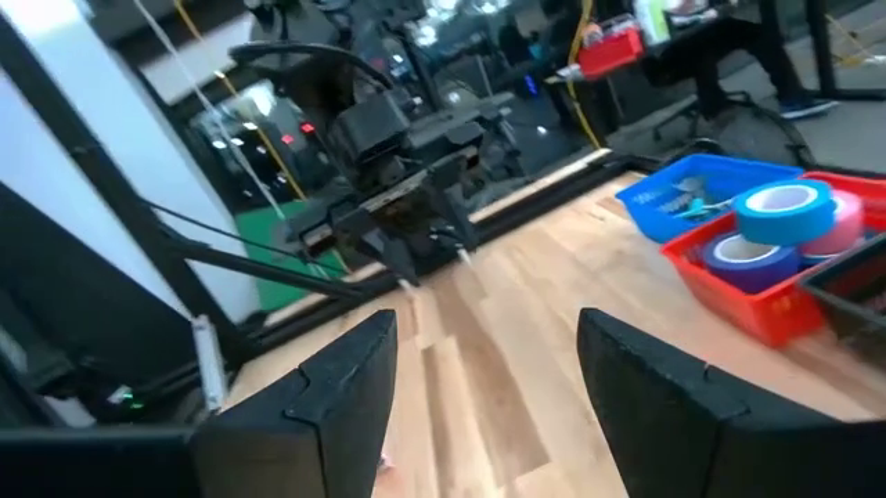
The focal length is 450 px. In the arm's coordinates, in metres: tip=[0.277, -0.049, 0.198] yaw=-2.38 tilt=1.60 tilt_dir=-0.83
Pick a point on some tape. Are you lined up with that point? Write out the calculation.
Tape: at (785, 208)
Spot straight below the gripper: below the image
Gap right in the image ≈ 0.205 m
Gap up in the image ≈ 0.223 m
Image right, in the arm's axes = (cos(yaw), sin(yaw)) = (cos(-2.38), sin(-2.38)) = (-0.724, -0.690)
Image up, in the arm's axes = (-sin(yaw), cos(yaw)) = (0.690, -0.724)
Move = gap right × image right + gap up × image up = 0.205 × (-0.724, -0.690) + 0.223 × (0.690, -0.724) = (0.005, -0.303) m
Goal = tip + move = (0.277, -0.049) + (0.005, -0.303) = (0.282, -0.352) m
Distance to move = √(0.005² + (-0.303)²) = 0.303 m
Lined up (within 0.02 m)? 0.303 ≥ 0.02, so no
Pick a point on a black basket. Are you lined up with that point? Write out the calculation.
Black basket: at (847, 282)
Spot straight below the gripper: below the image
Gap right in the image ≈ 0.196 m
Gap up in the image ≈ 0.165 m
Image right, in the arm's axes = (cos(yaw), sin(yaw)) = (cos(-2.38), sin(-2.38)) = (-0.724, -0.690)
Image up, in the arm's axes = (-sin(yaw), cos(yaw)) = (0.690, -0.724)
Move = gap right × image right + gap up × image up = 0.196 × (-0.724, -0.690) + 0.165 × (0.690, -0.724) = (-0.028, -0.255) m
Goal = tip + move = (0.277, -0.049) + (-0.028, -0.255) = (0.249, -0.304) m
Distance to move = √((-0.028)² + (-0.255)²) = 0.257 m
Lined up (within 0.02 m)? 0.257 ≥ 0.02, so no
